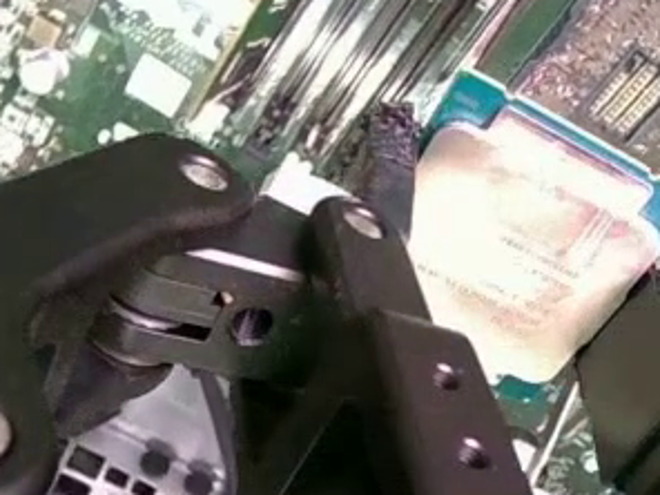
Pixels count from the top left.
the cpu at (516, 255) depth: 144 millimetres.
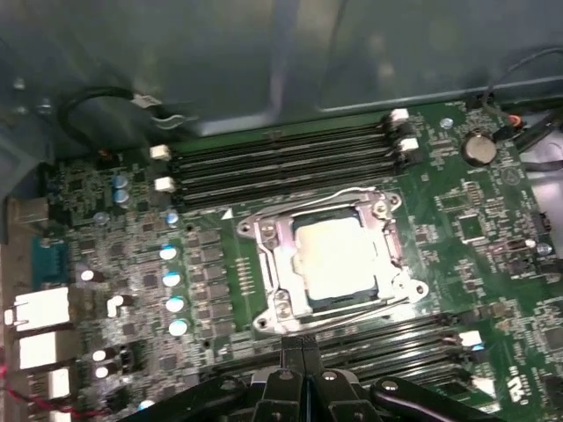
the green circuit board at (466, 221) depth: 220 millimetres.
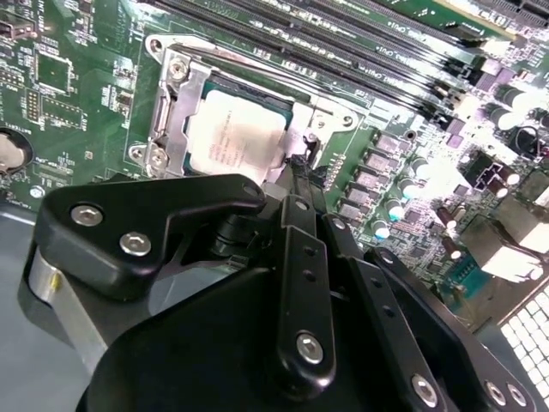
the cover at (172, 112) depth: 161 millimetres.
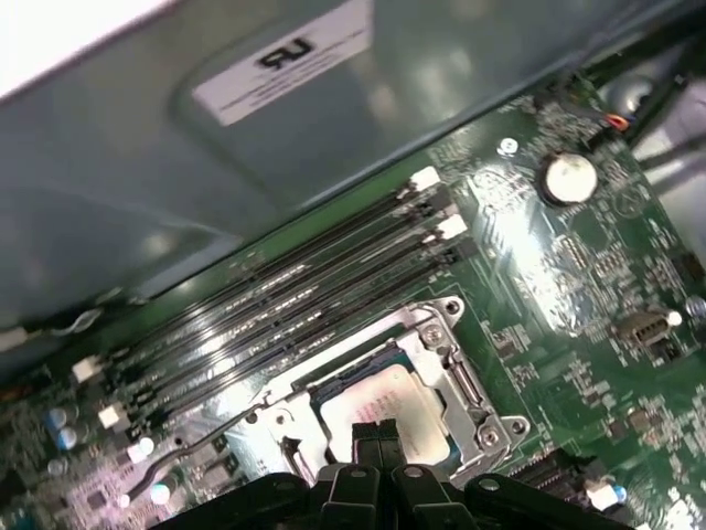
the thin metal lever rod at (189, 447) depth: 179 millimetres.
